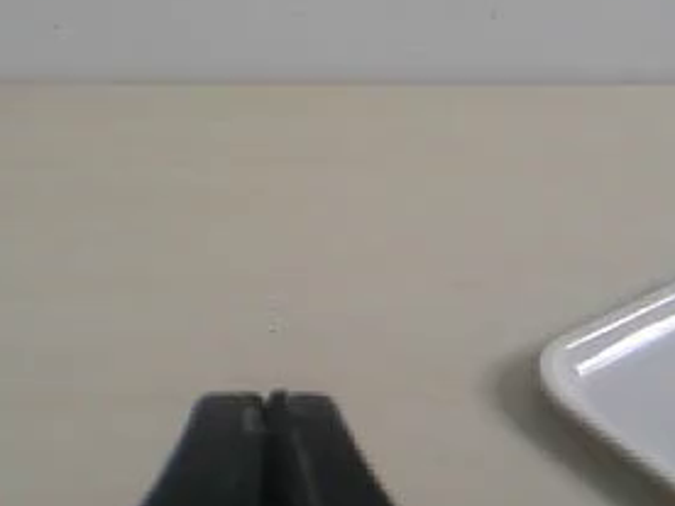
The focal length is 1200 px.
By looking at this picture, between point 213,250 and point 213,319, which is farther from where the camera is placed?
point 213,250

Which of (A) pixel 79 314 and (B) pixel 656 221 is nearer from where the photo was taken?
(A) pixel 79 314

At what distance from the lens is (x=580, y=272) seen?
0.552 meters

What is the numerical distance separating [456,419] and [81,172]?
0.243m

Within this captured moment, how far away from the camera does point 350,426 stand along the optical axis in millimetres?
448

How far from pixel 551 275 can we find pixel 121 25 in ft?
0.946

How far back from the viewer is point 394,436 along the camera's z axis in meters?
0.445

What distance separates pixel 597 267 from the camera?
21.93 inches

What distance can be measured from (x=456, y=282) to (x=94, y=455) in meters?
0.188

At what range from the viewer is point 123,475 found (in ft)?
1.364

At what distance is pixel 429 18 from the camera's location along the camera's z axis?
70.3cm

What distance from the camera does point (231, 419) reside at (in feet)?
0.355

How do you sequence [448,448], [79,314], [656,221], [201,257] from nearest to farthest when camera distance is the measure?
[448,448] → [79,314] → [201,257] → [656,221]

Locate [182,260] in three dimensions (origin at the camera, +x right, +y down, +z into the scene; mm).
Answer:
(-69, 3, 536)

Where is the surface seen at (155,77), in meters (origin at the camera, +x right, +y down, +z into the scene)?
(-0.107, -0.103, 0.695)

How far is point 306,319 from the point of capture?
1.651 feet

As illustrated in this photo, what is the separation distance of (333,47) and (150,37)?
10.8cm

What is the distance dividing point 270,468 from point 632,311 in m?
0.431

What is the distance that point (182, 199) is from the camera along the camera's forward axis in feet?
1.912

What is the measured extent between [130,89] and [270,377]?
277 millimetres

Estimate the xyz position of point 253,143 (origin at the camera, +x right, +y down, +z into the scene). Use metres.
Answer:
(-0.045, -0.059, 0.640)

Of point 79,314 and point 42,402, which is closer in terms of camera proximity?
point 42,402

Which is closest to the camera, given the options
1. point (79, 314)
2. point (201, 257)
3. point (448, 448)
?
point (448, 448)
